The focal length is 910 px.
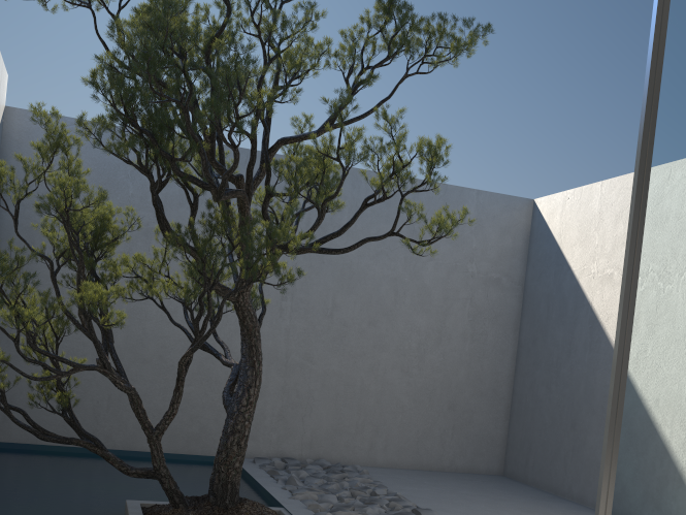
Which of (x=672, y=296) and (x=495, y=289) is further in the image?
(x=495, y=289)

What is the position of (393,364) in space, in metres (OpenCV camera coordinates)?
(0.48, 1.01, 8.58)

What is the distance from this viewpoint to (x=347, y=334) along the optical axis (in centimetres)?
848

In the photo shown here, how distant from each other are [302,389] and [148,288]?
2.82m

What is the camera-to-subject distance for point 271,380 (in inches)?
325

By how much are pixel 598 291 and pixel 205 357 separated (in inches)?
136

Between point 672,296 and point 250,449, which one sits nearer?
point 672,296

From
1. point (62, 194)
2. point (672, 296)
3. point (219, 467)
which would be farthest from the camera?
point (219, 467)

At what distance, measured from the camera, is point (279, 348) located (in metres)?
8.31

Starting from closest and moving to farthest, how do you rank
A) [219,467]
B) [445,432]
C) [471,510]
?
[219,467]
[471,510]
[445,432]

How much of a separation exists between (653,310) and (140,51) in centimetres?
240

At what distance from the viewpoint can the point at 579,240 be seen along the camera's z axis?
8.08 metres

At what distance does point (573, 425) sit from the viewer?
7.68 metres

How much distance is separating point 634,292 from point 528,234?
648 cm

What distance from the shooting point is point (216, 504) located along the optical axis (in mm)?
5125

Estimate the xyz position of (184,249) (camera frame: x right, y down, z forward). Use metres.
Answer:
(-0.80, -0.04, 4.72)

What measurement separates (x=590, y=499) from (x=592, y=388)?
0.92m

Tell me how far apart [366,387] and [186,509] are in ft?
11.7

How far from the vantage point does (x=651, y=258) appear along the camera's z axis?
8.78 ft

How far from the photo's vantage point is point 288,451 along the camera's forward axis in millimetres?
8258

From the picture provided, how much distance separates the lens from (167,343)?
8.05 metres

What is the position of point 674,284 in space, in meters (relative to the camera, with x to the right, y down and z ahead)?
(0.99, 0.08, 2.69)

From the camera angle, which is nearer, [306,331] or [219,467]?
[219,467]
